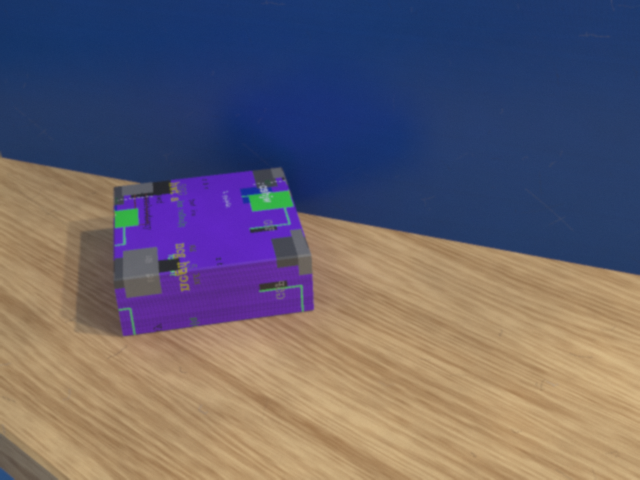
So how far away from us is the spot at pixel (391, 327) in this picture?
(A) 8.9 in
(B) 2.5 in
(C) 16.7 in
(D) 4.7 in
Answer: C
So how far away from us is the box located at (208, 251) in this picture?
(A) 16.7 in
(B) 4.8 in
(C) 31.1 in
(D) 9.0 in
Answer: A
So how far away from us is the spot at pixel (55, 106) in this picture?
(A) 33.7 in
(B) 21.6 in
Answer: B
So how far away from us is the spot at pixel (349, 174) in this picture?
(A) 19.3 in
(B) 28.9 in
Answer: A
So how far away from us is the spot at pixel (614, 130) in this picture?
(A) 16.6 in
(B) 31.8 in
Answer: A
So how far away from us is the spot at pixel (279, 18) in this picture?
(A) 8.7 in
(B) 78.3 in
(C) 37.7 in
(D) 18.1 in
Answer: D
